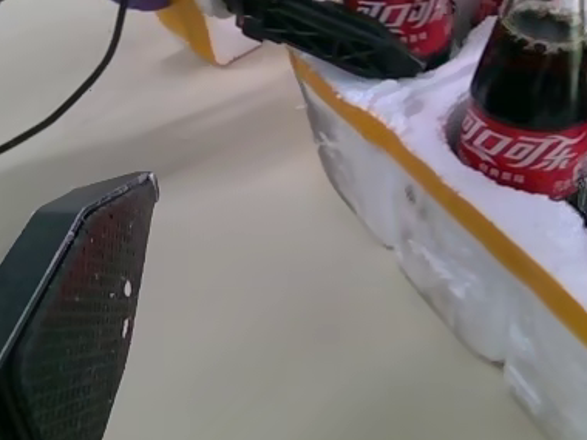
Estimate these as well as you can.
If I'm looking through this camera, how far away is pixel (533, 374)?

9.0 in

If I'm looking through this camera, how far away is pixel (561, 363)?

8.2 in

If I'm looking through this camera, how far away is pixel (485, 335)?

10.0 in

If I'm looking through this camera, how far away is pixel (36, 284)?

2.6 in

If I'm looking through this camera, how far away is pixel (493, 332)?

9.7 in

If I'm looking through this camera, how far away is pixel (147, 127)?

17.0 in

